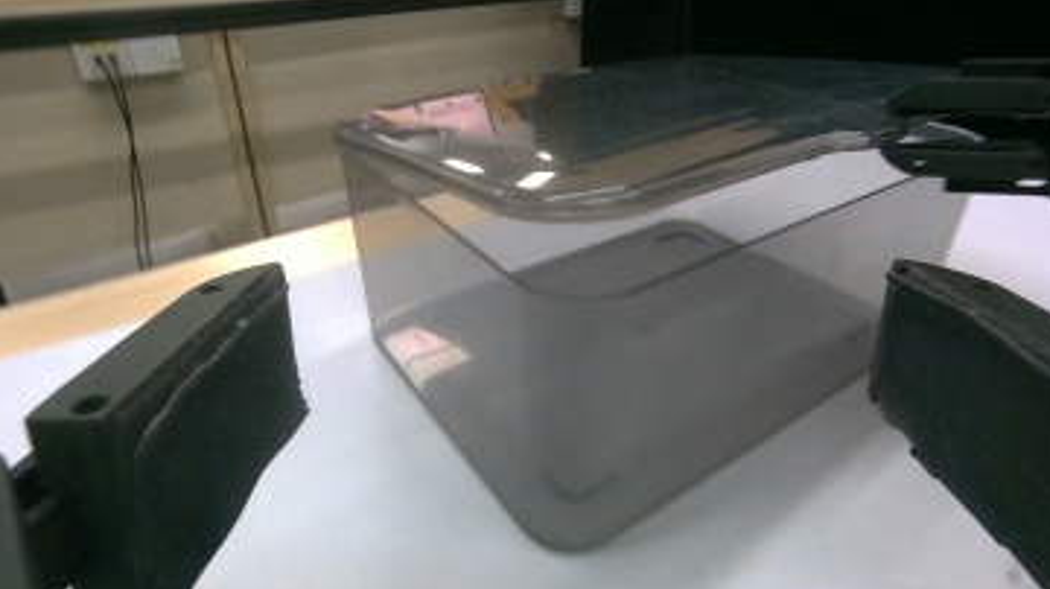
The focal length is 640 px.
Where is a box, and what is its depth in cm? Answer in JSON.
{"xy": [675, 290], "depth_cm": 16.8}
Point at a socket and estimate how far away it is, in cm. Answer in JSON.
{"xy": [147, 56], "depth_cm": 116.9}
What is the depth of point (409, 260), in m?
0.224
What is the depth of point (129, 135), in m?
1.207
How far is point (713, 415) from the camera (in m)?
0.208
